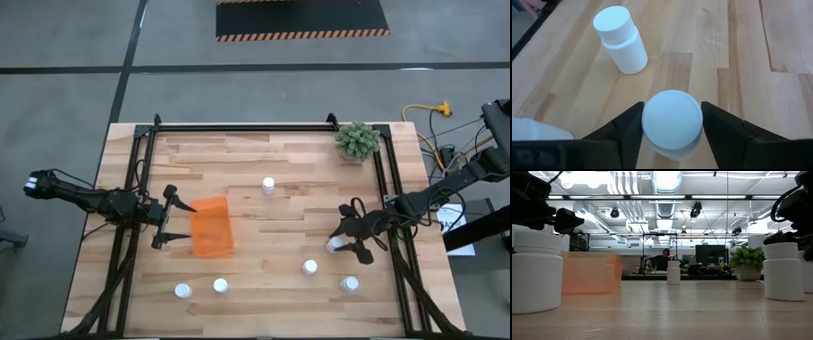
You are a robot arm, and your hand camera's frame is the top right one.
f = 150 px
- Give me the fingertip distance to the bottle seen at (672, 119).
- 22 mm
